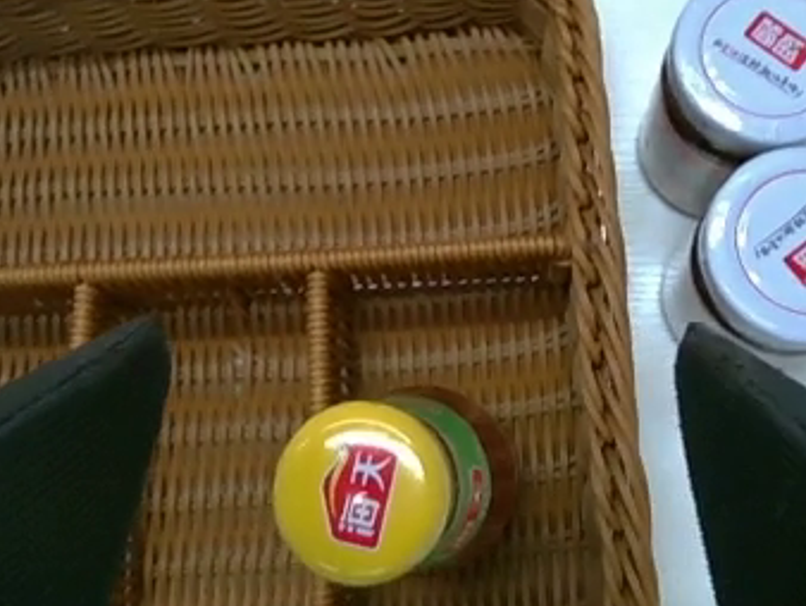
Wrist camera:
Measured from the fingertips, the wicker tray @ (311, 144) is 25.3cm away.
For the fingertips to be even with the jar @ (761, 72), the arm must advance 14.5cm.
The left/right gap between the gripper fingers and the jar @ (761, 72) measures 10.0cm to the right.
